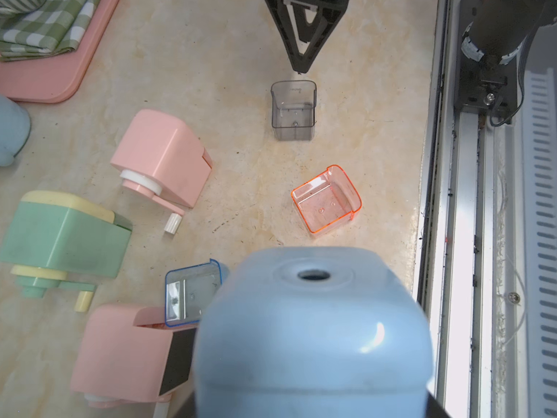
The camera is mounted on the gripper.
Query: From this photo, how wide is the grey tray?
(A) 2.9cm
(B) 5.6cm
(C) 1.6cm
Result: B
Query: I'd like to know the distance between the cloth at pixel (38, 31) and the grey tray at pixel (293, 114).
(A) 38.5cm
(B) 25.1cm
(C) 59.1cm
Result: A
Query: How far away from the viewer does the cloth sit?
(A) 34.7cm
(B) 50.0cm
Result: A
